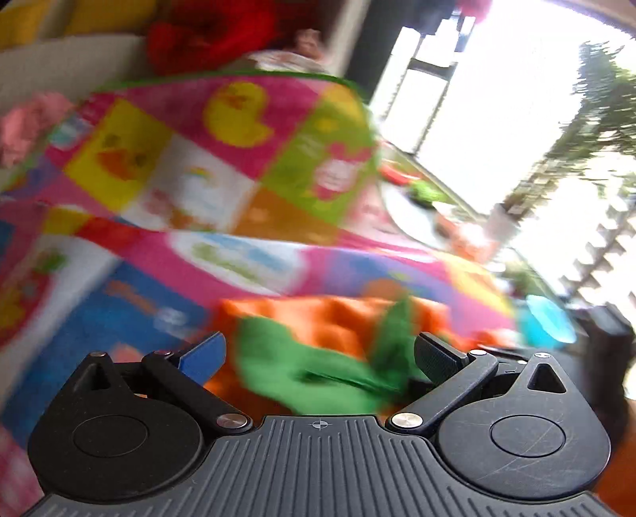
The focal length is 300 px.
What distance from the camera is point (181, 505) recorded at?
0.037 metres

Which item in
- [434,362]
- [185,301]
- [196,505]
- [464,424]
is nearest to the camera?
[196,505]

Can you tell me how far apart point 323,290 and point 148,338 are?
0.437ft

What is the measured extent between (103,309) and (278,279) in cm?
13.3

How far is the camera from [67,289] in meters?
0.166

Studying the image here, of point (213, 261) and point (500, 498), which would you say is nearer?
point (500, 498)

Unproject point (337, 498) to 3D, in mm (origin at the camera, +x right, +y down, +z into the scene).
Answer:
(3, 39, 43)

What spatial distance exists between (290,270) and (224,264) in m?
0.052

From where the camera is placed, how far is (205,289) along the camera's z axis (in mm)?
209

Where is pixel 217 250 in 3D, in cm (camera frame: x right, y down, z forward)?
(-8.4, -1.7, 23.7)

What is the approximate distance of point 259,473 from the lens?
0.047 metres

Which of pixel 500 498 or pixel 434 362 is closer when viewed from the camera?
pixel 500 498

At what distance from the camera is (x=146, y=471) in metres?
0.042

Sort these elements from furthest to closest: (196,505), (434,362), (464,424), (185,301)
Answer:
(185,301) > (434,362) > (464,424) > (196,505)

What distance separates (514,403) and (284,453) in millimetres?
57

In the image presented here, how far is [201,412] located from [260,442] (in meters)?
0.020

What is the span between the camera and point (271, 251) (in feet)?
0.830

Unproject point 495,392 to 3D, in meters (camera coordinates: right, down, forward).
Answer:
(0.059, 0.041, 0.087)

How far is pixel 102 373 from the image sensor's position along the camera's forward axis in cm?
7.7

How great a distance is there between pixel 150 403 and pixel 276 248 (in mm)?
199

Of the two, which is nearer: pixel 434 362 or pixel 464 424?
pixel 464 424

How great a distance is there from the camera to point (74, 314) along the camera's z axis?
6.15 inches

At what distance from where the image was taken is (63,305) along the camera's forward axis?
156 millimetres
